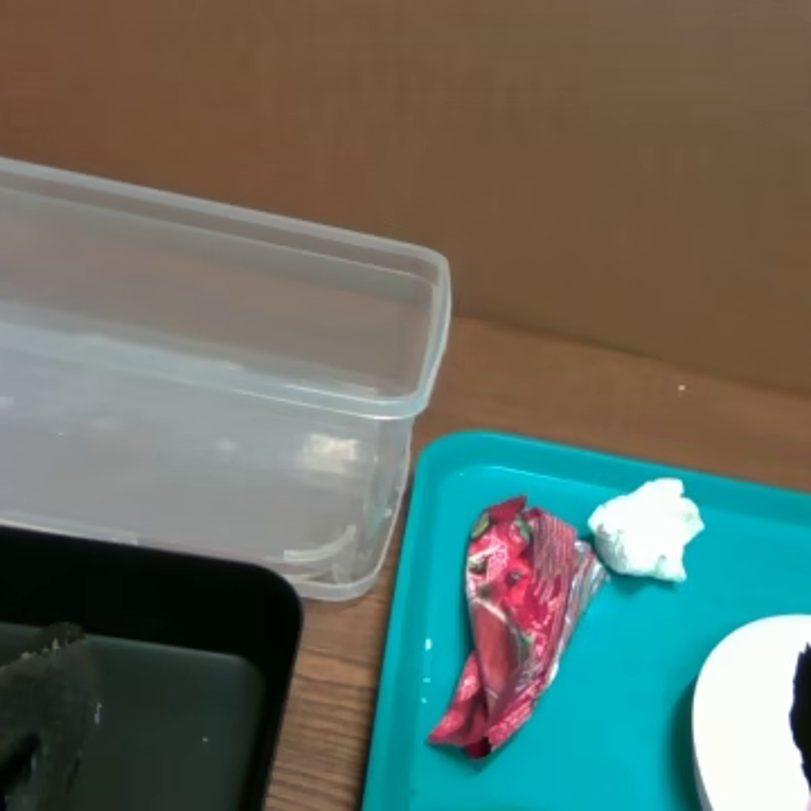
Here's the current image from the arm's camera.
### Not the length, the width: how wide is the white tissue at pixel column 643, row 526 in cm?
5.4 cm

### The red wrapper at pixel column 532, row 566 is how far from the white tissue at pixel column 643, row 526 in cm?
6.6 cm

